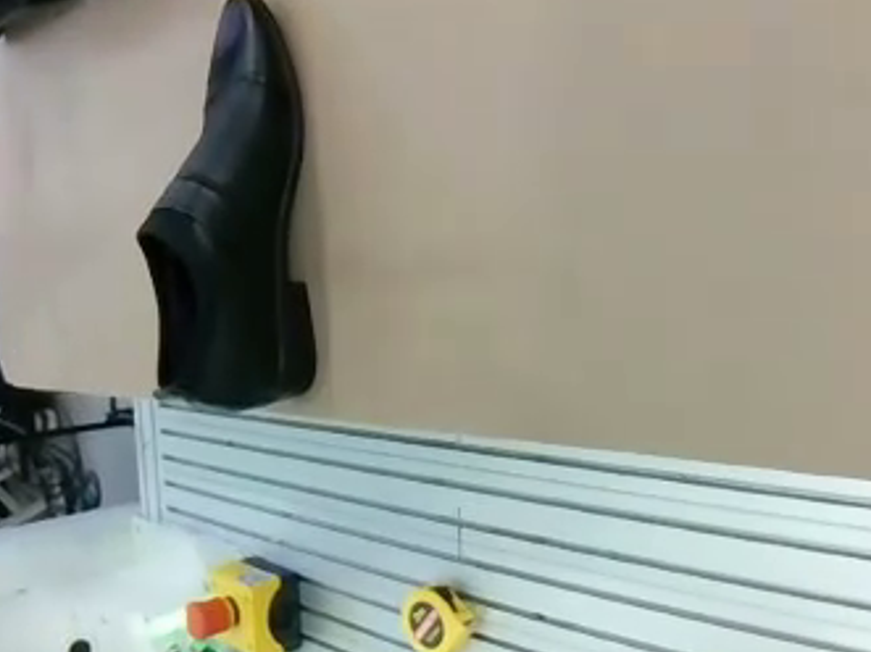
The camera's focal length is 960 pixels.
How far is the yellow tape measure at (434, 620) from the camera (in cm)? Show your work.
Real size: about 6.1 cm
Edge pixels: (409, 595), (461, 647)
Apparent size = sqrt((461 - 409)^2 + (647 - 595)^2) = 74 px
Depth = focal length * real size / apparent size = 960 * 6.1 / 74 = 79.1 cm
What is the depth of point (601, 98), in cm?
43.7
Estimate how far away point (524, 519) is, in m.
0.696
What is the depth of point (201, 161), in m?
0.572
